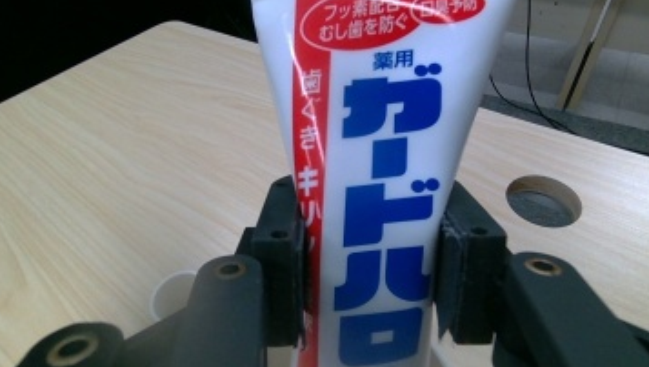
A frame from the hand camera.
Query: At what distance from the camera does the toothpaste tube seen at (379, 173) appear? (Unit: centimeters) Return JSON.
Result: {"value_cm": 7.7}
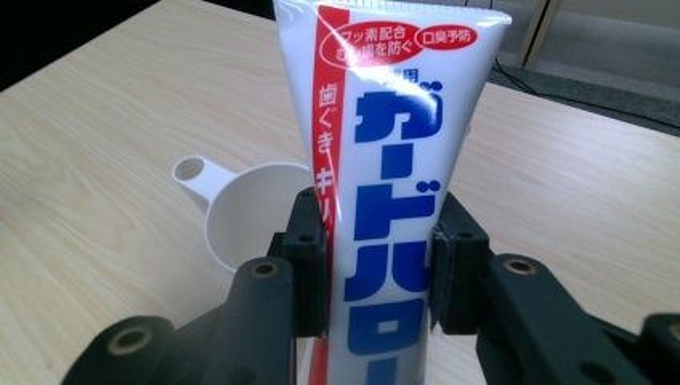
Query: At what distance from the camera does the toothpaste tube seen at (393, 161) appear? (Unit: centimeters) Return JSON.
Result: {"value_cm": 7.7}
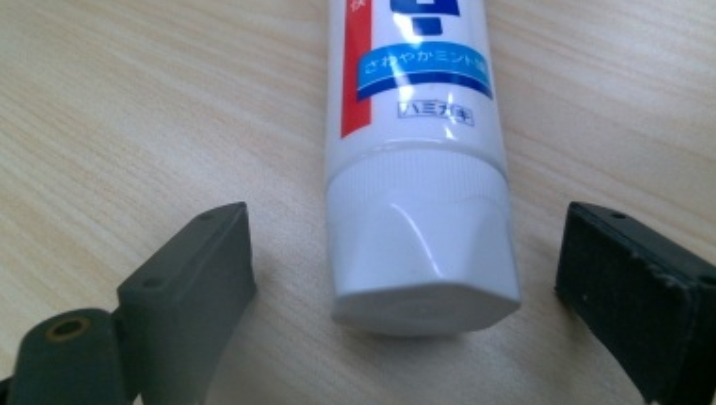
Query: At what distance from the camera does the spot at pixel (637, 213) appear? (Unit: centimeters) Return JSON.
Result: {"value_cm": 11.2}
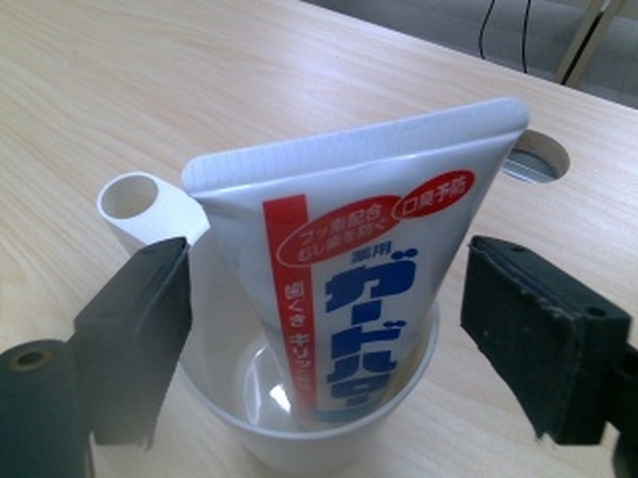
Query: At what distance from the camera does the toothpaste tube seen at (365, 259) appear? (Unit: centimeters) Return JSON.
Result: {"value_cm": 8.7}
